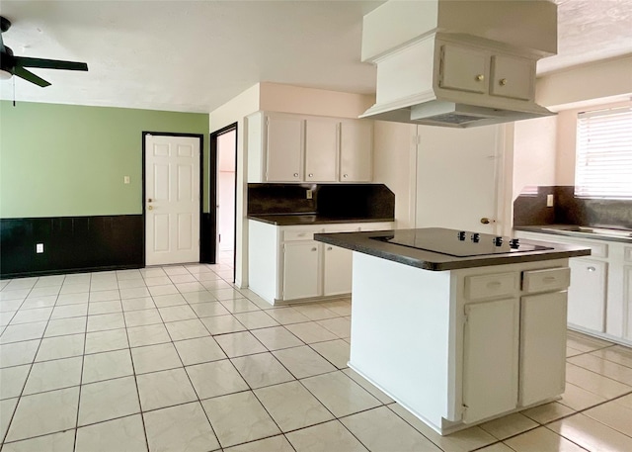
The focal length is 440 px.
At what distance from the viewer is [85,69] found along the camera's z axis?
9.95ft

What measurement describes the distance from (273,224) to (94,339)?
1829 mm

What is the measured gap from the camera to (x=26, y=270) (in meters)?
5.58

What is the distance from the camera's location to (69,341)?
333 centimetres

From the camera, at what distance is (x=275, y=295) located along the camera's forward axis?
4352mm

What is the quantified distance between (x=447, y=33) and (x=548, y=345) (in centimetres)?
174

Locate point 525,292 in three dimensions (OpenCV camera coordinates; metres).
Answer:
(1.09, 0.34, 2.25)

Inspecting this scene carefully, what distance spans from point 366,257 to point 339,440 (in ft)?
3.49

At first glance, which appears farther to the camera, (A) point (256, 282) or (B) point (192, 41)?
(A) point (256, 282)

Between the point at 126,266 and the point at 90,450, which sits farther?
the point at 126,266

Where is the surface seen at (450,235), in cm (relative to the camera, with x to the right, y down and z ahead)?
(92, 7, 297)

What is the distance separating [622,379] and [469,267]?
65.8 inches

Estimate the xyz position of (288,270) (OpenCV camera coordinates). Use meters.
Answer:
(-0.27, 0.44, 4.34)

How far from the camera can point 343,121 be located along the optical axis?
16.1 ft

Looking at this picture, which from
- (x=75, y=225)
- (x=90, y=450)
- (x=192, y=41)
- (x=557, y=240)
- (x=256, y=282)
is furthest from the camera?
(x=75, y=225)

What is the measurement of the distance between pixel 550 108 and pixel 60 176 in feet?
18.9

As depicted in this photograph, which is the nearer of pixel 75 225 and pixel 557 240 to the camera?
pixel 557 240

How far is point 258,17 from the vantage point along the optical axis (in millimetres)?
2717

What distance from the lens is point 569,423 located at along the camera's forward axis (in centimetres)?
225

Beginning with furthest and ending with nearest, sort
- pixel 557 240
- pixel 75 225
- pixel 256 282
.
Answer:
pixel 75 225
pixel 256 282
pixel 557 240

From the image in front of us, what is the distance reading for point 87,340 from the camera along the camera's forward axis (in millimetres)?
3359

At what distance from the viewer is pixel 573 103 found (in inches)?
148

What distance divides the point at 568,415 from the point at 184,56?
3.62 m
